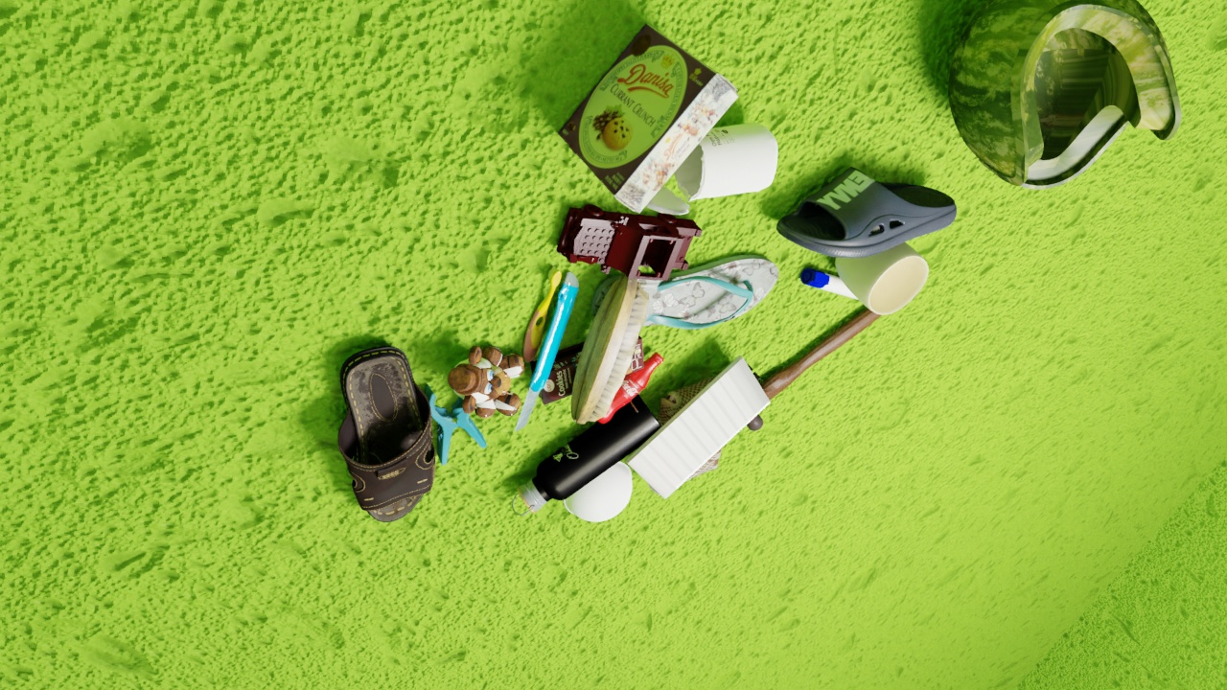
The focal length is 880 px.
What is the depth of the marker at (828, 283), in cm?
124.1
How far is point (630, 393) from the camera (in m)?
1.152
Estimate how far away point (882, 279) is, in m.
1.151
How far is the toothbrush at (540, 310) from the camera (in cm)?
105.1
